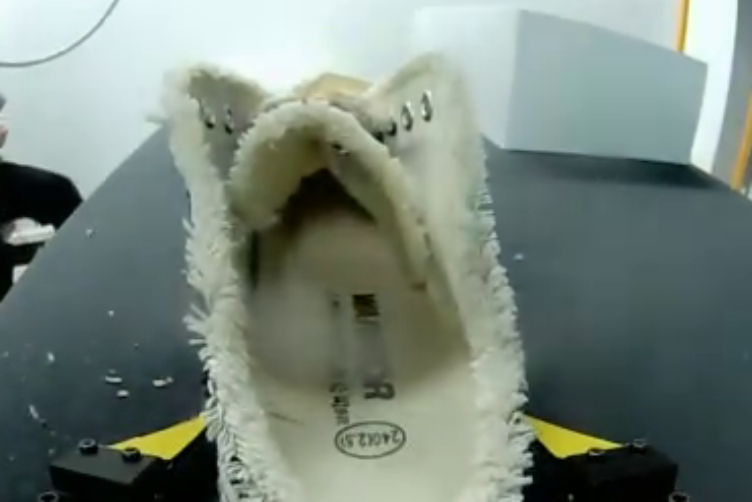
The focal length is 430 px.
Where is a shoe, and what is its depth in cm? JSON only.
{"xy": [354, 330], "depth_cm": 12.9}
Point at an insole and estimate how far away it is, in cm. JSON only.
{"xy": [362, 381], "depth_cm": 11.5}
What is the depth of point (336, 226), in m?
0.146
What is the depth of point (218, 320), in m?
0.092
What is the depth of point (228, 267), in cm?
9.8
